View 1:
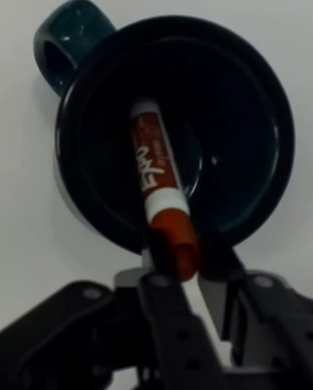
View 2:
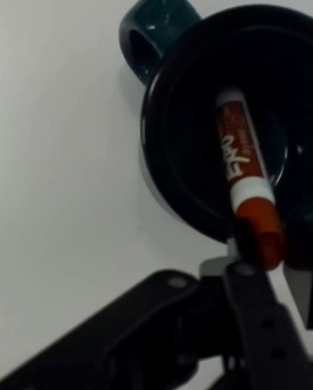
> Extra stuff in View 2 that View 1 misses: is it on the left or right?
Left
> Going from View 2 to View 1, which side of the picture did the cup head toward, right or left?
Left
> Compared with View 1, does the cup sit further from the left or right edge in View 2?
Left
